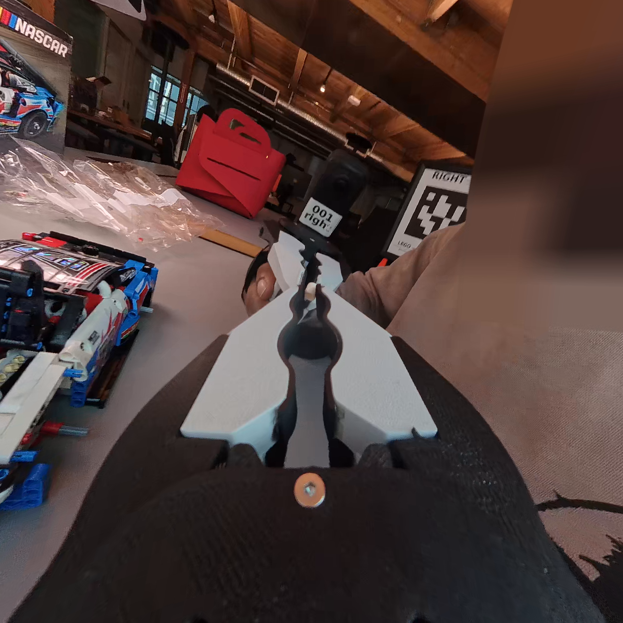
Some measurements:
In this image, the depth of the red paper box at <232, 165> is roughly 35.8 inches.
The distance from the camera to the spot at pixel <398, 316> is 13.8 inches.
The spot at pixel <28, 395> sits 5.6 inches from the camera.
As the crow flies, the spot at pixel <398, 316> to the red paper box at <232, 165> is 33.6 inches.
The camera is separated from the spot at pixel <17, 366> by 6.2 inches.
